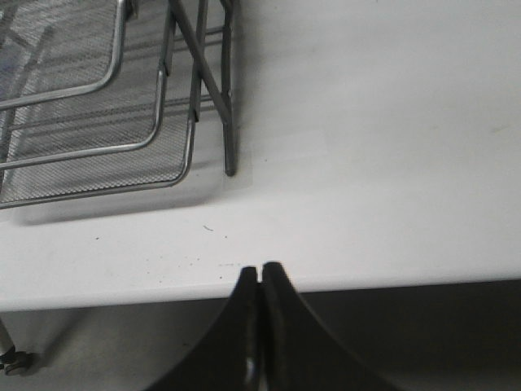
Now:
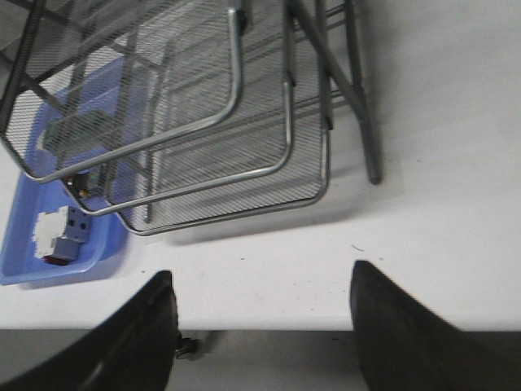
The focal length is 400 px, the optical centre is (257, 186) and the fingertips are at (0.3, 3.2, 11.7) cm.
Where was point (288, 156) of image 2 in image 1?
[155, 134]
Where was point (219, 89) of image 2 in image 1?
[97, 67]
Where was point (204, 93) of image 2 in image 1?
[80, 71]
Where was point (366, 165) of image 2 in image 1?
[224, 160]
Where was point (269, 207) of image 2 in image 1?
[131, 186]
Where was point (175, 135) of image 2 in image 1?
[45, 99]
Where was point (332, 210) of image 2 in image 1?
[190, 196]
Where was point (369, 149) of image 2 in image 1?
[228, 146]
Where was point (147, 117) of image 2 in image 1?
[14, 89]
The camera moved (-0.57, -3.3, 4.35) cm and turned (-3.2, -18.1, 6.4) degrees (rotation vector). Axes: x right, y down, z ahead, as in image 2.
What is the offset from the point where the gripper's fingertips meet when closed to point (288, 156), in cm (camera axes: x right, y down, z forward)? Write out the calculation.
Match in image 1: (155, 134)
Lens distortion: small
Without the rotation = (155, 134) rotated by (3.2, 18.1, -6.4) degrees = (277, 117)
Disparity in y = 117 - 156 = -39 px
Pixels from centre = 117 - 186 = -69 px
Depth = (focal length · move down - pixels from centre · move ahead) / disparity = (400 · (-3.3) - (-69) · 4.35) / (-39) = (-1320 - (-300.15)) / (-39) = -1019.85 / (-39) = 26.2 cm
Right of the camera = (x - centre x) · depth / focal length = (288 - 257) · 26.2 / 400 = 2.0 cm
Down from the camera = (y - centre y) · depth / focal length = (156 - 186) · 26.2 / 400 = -2.0 cm
From the fingertips = (right, down, depth) - fingertips = (2.0, -2.0, 26.2) - (0.3, 3.2, 11.7) = (1.7, -5.2, 14.5) cm
Between the fingers? no
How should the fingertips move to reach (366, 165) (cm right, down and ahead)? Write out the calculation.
Match in image 1: (224, 160)
Lens distortion: small
Without the rotation = (224, 160) rotated by (3.2, 18.1, -6.4) degrees = (348, 133)
Disparity in y = 133 - 165 = -32 px
Pixels from centre = 133 - 186 = -53 px
Depth = (focal length · move down - pixels from centre · move ahead) / disparity = (400 · (-3.3) - (-53) · 4.35) / (-32) = (-1320 - (-230.55)) / (-32) = -1089.45 / (-32) = 34.0 cm
Right of the camera = (x - centre x) · depth / focal length = (366 - 257) · 34.0 / 400 = 9.3 cm
Down from the camera = (y - centre y) · depth / focal length = (165 - 186) · 34.0 / 400 = -1.8 cm
From the fingertips = (right, down, depth) - fingertips = (9.3, -1.8, 34.0) - (0.3, 3.2, 11.7) = (9.0, -5.0, 22.3) cm
Between the fingers? no
